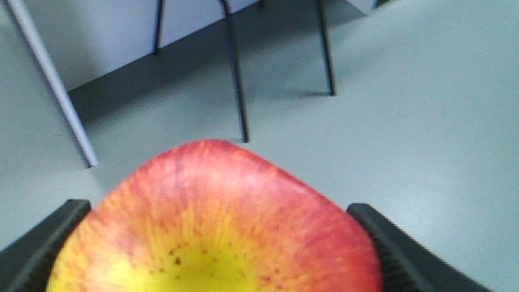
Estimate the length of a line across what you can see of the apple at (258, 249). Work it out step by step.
Physical size ≈ 6.4 cm
Opposite edges: (63, 249), (373, 249)
Apparent size = 373 − 63 = 310 px
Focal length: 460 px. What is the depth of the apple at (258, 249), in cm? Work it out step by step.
Distance from the camera = focal length × physical size / apparent size = 460 × 6.4 / 310 = 9.5 cm
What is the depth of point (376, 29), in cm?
173.2
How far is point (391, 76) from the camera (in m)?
1.588
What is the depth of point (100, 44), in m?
1.491
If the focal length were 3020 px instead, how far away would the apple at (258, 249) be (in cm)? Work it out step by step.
Distance from the camera = focal length × physical size / apparent size = 3020 × 6.4 / 310 = 62.3 cm
